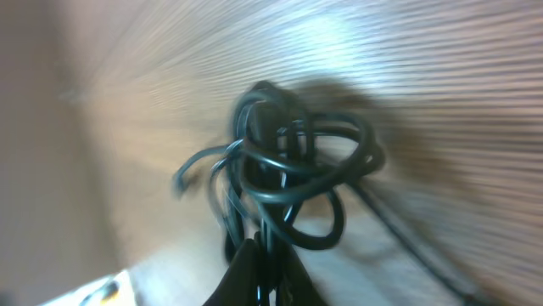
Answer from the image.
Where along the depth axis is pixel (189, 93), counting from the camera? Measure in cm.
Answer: I'd estimate 19.7 cm.
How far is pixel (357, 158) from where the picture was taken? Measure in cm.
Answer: I'd say 8.4 cm.
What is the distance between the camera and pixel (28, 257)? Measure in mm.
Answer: 662 mm.
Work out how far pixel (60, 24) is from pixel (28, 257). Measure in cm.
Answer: 55.3 cm or so.
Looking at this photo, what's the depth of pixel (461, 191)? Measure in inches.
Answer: I'd estimate 3.2 in.
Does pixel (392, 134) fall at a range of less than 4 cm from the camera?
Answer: No
